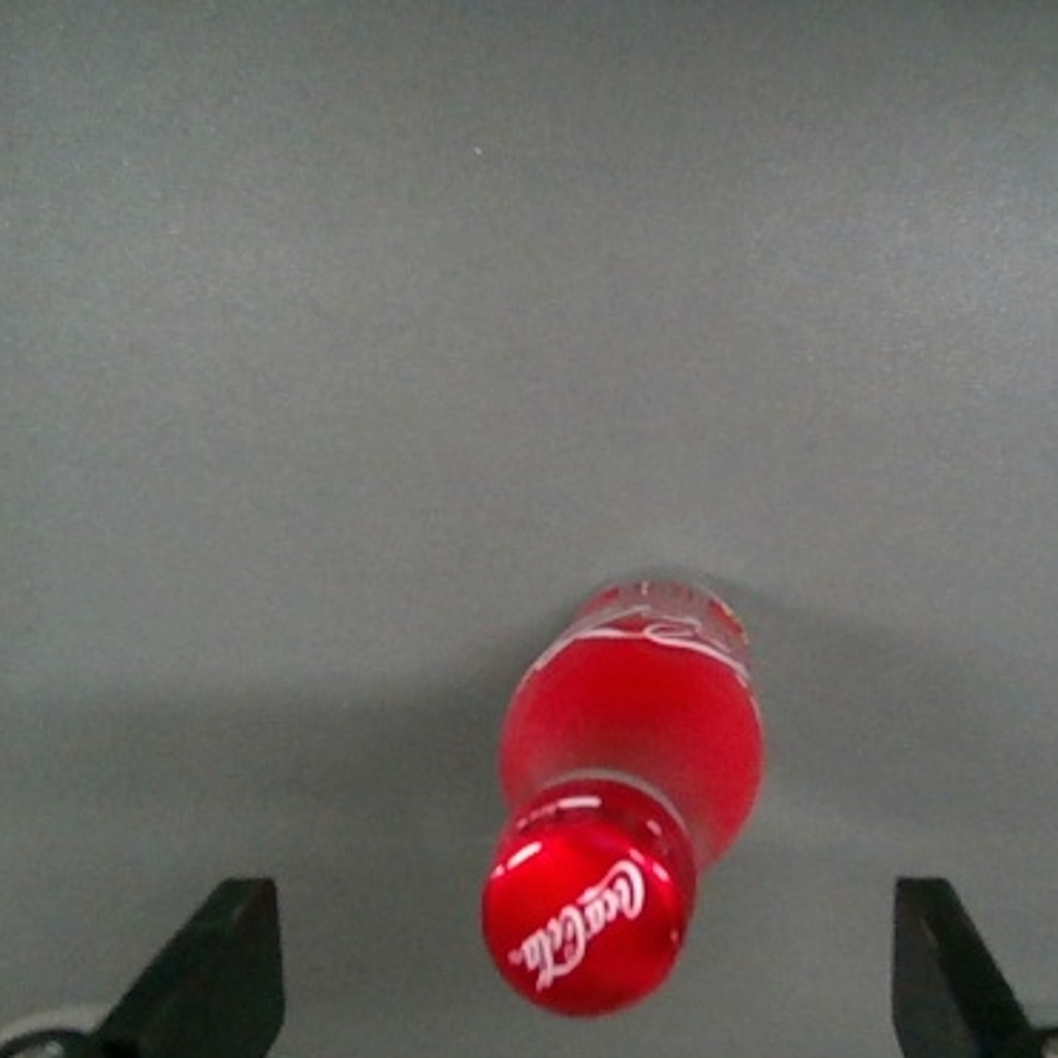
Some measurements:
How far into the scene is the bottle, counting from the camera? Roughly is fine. 18 centimeters
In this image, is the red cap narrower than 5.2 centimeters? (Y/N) Y
